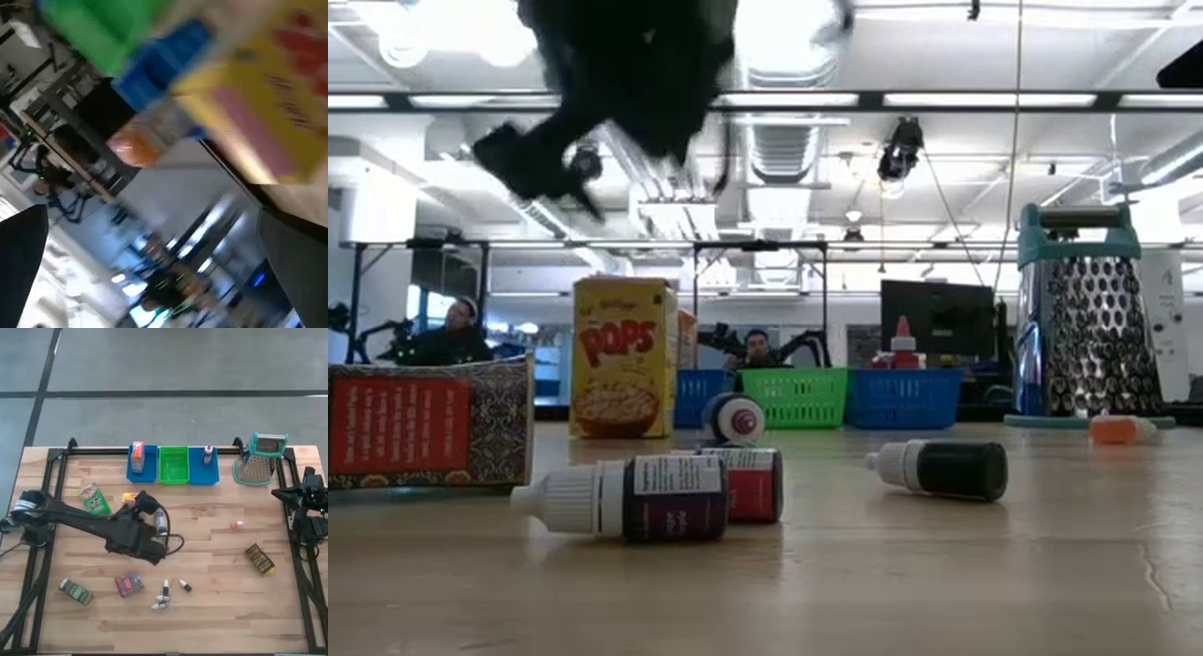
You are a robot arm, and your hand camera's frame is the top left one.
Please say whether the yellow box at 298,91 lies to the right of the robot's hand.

Yep.

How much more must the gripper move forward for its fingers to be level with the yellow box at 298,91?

43 millimeters along the approach axis.

